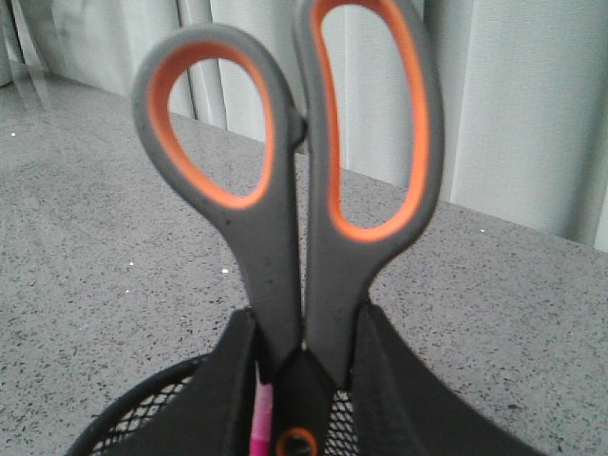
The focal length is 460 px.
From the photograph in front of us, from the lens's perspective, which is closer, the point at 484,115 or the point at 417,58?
the point at 417,58

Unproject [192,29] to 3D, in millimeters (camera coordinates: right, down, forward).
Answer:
(-26, -43, 107)

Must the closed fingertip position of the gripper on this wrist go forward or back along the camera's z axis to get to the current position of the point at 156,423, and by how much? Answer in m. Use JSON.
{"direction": "back", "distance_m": 0.048}

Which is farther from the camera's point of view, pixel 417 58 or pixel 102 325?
pixel 102 325

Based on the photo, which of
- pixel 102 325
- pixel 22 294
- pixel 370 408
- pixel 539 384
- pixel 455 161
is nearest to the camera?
pixel 370 408

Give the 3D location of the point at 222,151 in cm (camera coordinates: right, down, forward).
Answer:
(-9.7, -7.6, 53.3)

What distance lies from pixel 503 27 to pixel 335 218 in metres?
0.278

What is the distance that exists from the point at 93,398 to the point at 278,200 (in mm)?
192

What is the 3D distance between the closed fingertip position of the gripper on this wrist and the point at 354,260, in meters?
0.024

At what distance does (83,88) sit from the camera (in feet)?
2.585

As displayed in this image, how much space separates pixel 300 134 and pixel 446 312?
212 millimetres

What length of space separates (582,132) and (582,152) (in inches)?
0.61

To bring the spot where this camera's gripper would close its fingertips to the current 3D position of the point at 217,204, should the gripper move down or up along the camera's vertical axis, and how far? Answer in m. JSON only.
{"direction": "up", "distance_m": 0.035}

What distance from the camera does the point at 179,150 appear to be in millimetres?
110

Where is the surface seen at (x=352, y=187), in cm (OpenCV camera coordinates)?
(4.3, -2.9, 44.3)

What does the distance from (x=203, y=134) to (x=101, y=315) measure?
32.8 cm

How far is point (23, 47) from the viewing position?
939mm

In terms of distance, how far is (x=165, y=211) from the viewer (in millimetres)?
414

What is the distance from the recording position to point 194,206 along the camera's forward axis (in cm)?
11.1

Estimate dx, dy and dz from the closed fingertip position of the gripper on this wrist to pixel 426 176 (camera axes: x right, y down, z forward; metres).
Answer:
(0.030, -0.043, 0.004)

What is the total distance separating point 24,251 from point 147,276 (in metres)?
0.112

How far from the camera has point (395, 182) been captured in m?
0.451

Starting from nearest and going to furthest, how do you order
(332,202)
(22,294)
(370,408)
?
(370,408), (332,202), (22,294)

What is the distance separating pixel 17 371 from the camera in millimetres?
258

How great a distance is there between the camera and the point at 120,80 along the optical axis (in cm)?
73.2

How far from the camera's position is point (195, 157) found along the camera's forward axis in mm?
518

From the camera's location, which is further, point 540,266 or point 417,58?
point 540,266
